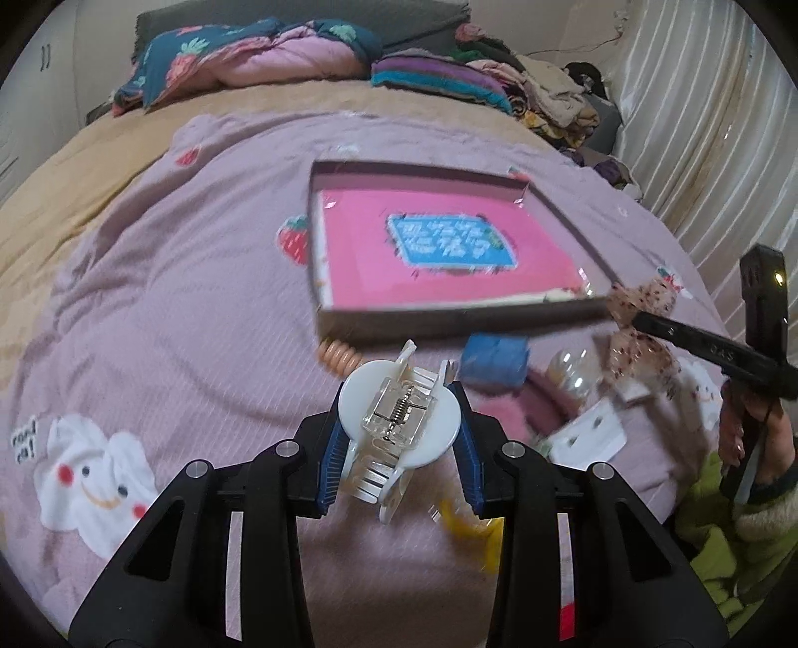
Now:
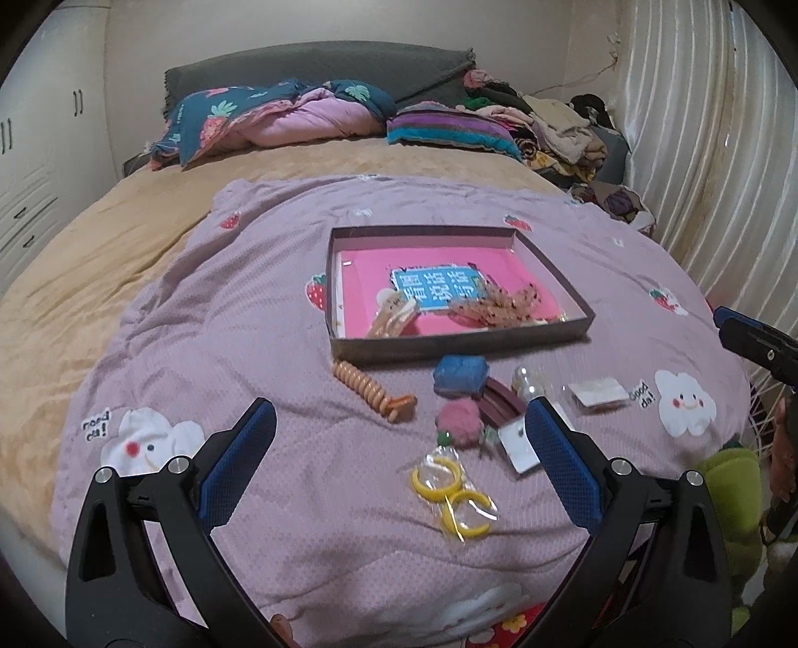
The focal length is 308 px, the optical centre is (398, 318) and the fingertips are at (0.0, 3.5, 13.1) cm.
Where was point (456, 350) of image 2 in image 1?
[478, 326]
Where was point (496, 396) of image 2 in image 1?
[537, 391]
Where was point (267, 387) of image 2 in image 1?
[225, 381]
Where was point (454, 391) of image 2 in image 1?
[486, 383]
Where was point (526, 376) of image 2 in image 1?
[570, 365]
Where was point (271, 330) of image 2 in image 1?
[229, 293]
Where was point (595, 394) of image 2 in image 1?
[633, 386]
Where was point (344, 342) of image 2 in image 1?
[339, 315]
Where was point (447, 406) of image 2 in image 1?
[485, 409]
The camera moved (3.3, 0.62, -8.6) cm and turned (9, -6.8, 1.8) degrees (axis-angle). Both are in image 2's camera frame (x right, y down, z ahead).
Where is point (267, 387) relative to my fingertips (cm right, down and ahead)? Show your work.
Match in image 1: (225, 381)
Lens distortion: noticeable, but triangulation still works here
With the camera's turn undone = (225, 381) rotated by (-9, 6.8, -1.8) degrees = (266, 433)
Disparity in y = 433 - 387 = 46 px
Pixels from centre = 433 - 318 = 115 px
Depth = (focal length · move down - pixels from centre · move ahead) / disparity = (308 · 0.62 - 115 · (-8.6)) / 46 = (190.96 - (-989)) / 46 = 1179.96 / 46 = 25.7 cm
Right of the camera ≈ -11.9 cm
Down from the camera ≈ 6.3 cm
From the fingertips = (right, down, depth) - fingertips = (-11.9, 6.3, 25.7) - (0.0, 3.5, 13.1) = (-11.9, 2.8, 12.6) cm
Between the fingers? no
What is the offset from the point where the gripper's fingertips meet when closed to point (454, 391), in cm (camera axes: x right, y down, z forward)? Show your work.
Match in image 1: (486, 383)
Lens distortion: small
With the camera's turn undone = (486, 383) rotated by (-9, 6.8, -1.8) degrees = (536, 436)
Disparity in x = 536 - 454 = 82 px
Pixels from centre = 536 - 398 = 138 px
Depth = (focal length · move right - pixels from centre · move ahead) / disparity = (308 · 3.3 - 138 · (-8.6)) / 82 = (1016.4 - (-1186.8)) / 82 = 2203.2 / 82 = 26.9 cm
Right of the camera ≈ 5.1 cm
Down from the camera ≈ 6.6 cm
From the fingertips = (right, down, depth) - fingertips = (5.1, 6.6, 26.9) - (0.0, 3.5, 13.1) = (5.1, 3.1, 13.8) cm
Between the fingers? no
